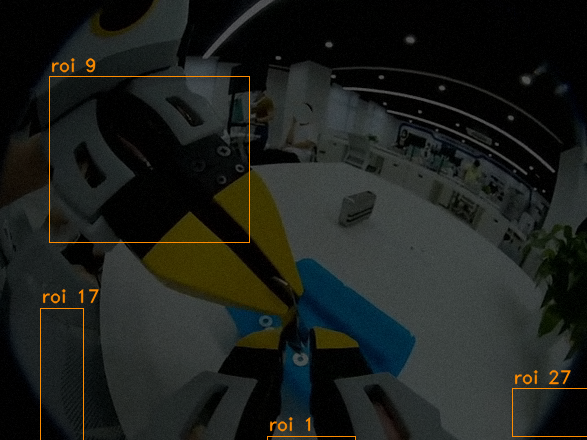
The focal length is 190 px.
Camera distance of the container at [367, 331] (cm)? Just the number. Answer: 20.1
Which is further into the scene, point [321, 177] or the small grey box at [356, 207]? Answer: point [321, 177]
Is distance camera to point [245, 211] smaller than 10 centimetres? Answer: yes
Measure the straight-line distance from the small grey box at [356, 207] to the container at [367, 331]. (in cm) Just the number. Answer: 30.2
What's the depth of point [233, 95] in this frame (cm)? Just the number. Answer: 154.4
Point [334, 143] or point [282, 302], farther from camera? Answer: point [334, 143]
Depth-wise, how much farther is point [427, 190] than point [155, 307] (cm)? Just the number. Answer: 202.7
